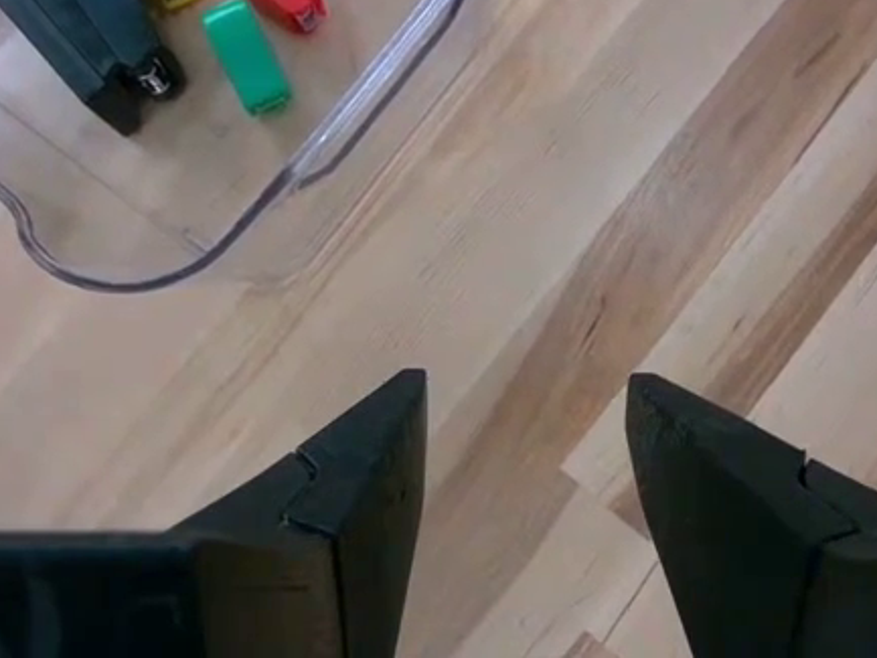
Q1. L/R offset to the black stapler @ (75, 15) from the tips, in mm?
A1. Left: 144 millimetres.

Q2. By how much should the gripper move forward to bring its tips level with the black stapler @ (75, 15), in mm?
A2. 143 millimetres.

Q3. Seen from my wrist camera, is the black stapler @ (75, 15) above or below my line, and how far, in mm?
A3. Up: 71 millimetres.

